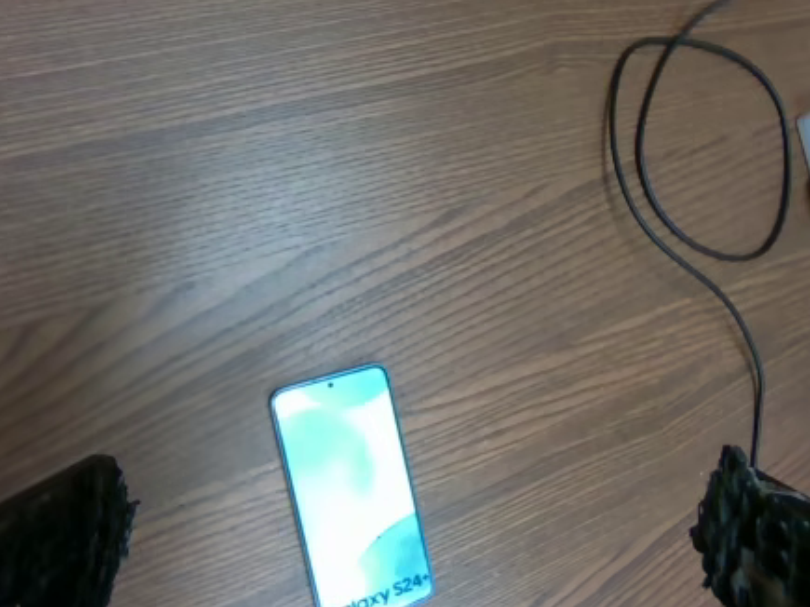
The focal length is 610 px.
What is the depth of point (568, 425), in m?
0.449
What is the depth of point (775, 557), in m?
0.080
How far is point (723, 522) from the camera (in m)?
0.094
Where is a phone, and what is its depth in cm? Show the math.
Location: (332, 412)
Opposite edges: (295, 507), (411, 481)
Size in the image = sqrt((411 - 295)^2 + (507 - 481)^2) = 119 px
Actual size: about 7.5 cm
Distance from the camera = focal length * actual size / size in the image = 610 * 7.5 / 119 = 38.4 cm
